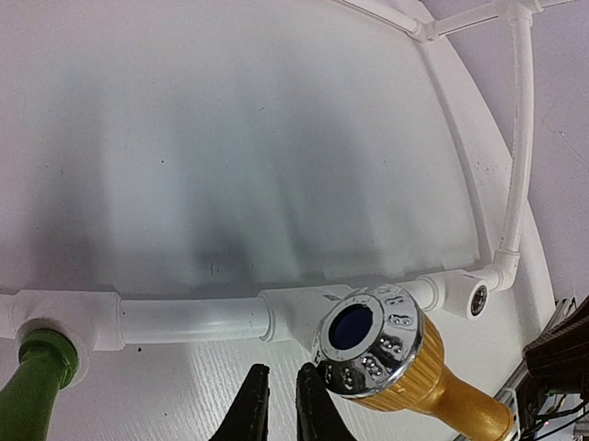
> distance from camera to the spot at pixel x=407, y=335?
About 7.8 centimeters
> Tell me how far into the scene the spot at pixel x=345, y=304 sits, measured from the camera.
About 9.7 centimeters
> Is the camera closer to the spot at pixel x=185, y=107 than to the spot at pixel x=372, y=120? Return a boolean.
True
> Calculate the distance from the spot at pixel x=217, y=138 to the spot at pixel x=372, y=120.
About 17.3 centimeters
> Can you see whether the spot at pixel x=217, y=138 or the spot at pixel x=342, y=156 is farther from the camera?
The spot at pixel x=342, y=156
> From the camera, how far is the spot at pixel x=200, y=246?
About 20.5 centimeters
